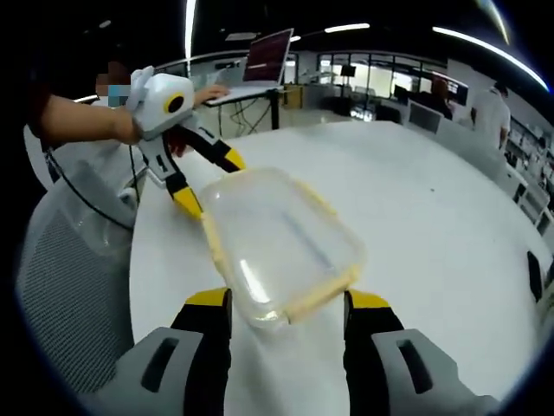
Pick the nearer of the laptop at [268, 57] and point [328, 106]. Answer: The laptop at [268, 57].
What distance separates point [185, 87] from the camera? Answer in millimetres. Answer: About 145 millimetres.
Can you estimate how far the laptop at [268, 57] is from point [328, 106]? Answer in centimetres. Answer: About 482.1 centimetres.
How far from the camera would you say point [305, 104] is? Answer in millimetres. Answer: About 4456 millimetres.
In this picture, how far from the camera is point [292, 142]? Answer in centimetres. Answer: About 48.9 centimetres.
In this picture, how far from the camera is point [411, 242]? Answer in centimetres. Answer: About 21.6 centimetres.
